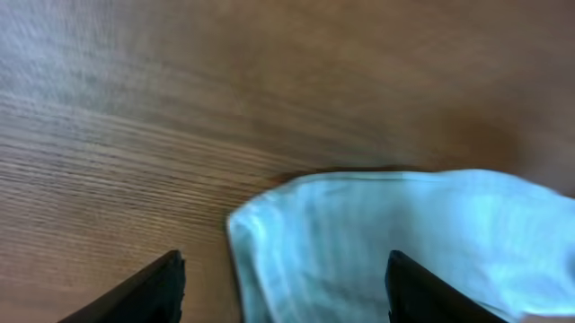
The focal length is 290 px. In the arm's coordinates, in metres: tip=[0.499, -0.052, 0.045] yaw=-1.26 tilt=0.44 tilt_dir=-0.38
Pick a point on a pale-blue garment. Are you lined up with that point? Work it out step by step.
Pale-blue garment: pixel (480, 224)
Going straight down, the gripper lands at: (255, 215)
Gap right in the image ≈ 0.153 m
Gap up in the image ≈ -0.020 m
Image right, in the arm's axes = (cos(yaw), sin(yaw)) = (cos(-1.26), sin(-1.26)) = (0.306, -0.952)
Image up, in the arm's axes = (-sin(yaw), cos(yaw)) = (0.952, 0.306)
Move = gap right × image right + gap up × image up = 0.153 × (0.306, -0.952) + (-0.020) × (0.952, 0.306) = (0.028, -0.152) m
New position = tip + move = (0.499, -0.052) + (0.028, -0.152) = (0.527, -0.204) m
Length of the move = √(0.028² + (-0.152)²) = 0.155 m
Lined up (within 0.02 m)? 0.155 ≥ 0.02, so no
